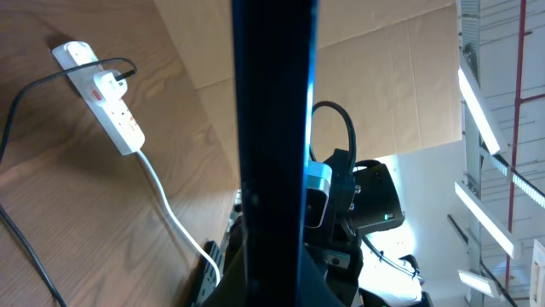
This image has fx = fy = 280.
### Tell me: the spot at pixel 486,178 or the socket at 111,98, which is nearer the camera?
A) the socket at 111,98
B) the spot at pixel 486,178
A) the socket at 111,98

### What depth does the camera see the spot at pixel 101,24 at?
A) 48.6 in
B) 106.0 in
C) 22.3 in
C) 22.3 in

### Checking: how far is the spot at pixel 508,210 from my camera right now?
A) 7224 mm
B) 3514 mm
B) 3514 mm

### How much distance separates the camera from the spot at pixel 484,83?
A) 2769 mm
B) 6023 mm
A) 2769 mm

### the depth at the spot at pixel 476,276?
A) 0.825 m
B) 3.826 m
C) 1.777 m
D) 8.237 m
B) 3.826 m

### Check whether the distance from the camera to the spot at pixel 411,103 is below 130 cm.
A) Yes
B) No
A) Yes

